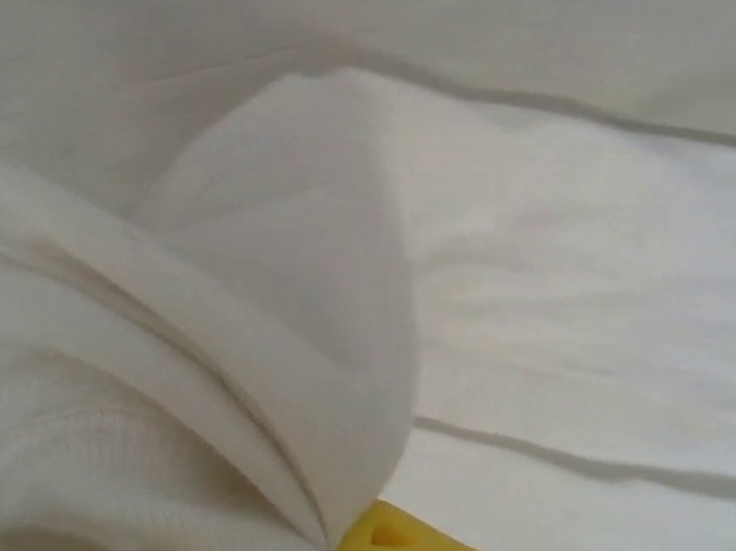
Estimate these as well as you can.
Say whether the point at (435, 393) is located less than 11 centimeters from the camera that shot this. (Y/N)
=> N
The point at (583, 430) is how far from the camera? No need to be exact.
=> 26 centimeters, roughly.
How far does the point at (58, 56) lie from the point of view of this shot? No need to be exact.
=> About 27 centimeters.
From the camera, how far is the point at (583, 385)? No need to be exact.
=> 26 centimeters or so.
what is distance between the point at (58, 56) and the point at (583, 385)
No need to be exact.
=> ~24 centimeters
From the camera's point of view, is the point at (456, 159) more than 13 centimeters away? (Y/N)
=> Y
